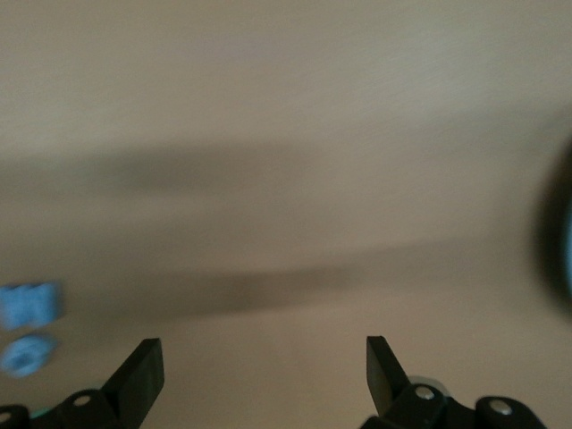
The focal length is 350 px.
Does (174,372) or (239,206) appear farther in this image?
(174,372)

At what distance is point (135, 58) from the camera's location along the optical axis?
0.211 meters

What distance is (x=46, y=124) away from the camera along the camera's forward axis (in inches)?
8.66

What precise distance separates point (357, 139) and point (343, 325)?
13.5cm

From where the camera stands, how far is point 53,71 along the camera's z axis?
21.2 cm

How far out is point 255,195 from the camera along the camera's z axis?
0.233 m

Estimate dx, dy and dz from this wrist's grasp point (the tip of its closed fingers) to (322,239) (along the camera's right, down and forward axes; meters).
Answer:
(0.035, -0.043, 0.077)

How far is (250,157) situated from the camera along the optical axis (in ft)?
0.743

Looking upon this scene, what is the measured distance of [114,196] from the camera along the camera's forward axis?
0.232 m

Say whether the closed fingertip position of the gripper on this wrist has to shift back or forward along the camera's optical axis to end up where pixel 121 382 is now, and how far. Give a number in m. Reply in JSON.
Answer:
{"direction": "back", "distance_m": 0.050}

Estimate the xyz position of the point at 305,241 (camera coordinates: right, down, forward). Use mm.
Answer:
(12, 18, 241)

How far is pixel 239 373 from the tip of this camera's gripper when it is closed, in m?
0.123

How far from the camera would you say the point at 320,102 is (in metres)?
0.218

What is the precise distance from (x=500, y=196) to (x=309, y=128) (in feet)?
0.454

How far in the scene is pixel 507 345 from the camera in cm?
26.3

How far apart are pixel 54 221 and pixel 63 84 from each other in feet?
0.297

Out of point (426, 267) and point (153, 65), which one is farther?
point (426, 267)

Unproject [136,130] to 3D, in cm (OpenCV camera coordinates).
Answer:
(-9.7, -5.5, 22.1)

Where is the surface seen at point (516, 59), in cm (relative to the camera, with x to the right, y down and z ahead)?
(14.2, -9.8, 21.3)

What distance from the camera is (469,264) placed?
0.246 meters

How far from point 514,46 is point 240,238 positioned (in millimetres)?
212

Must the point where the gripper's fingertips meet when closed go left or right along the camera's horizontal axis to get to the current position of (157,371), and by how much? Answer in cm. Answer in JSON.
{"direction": "left", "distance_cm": 4.4}

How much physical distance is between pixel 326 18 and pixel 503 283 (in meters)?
0.219

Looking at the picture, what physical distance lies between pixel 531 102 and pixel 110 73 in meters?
0.267

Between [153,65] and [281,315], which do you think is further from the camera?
[281,315]
